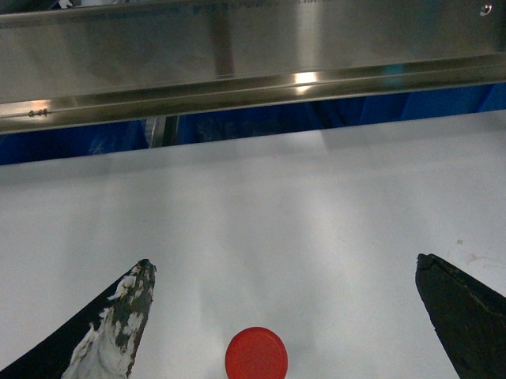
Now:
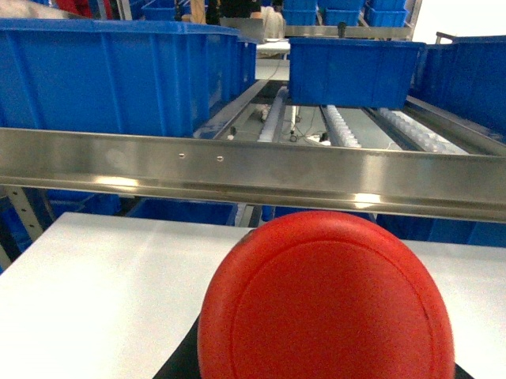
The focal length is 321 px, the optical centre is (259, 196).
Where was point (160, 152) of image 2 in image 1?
out of view
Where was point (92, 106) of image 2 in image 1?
out of view
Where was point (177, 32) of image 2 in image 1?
out of view
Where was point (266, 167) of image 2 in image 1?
[76, 60]
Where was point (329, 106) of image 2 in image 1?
out of view
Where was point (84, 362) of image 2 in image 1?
out of view
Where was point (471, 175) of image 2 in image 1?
[412, 19]
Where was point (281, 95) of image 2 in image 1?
out of view
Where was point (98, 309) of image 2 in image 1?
out of view
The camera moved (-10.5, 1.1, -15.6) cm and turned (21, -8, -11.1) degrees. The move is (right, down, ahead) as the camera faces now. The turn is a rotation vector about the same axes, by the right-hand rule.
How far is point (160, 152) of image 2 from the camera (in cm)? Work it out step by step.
In image 1: out of view, so can't triangulate
Estimated depth: about 46.0 cm
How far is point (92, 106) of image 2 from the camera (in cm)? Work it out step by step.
In image 1: out of view, so can't triangulate
Estimated depth: about 45.8 cm
